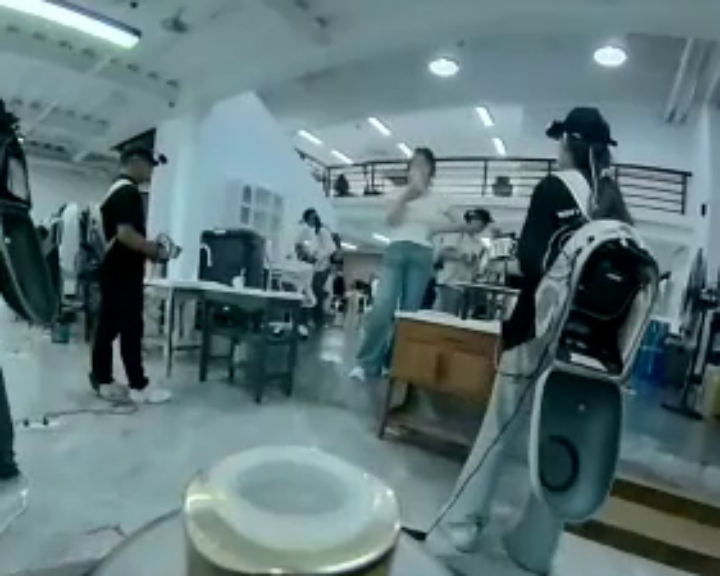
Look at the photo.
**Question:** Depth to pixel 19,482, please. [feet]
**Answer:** 3

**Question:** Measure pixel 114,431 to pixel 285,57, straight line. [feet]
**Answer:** 11

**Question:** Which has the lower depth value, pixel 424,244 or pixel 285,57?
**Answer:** pixel 424,244

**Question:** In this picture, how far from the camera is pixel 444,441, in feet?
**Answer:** 8

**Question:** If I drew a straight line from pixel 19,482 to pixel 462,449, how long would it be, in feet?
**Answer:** 8

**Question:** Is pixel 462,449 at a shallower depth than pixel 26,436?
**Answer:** No.

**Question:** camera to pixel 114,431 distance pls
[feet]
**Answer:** 5

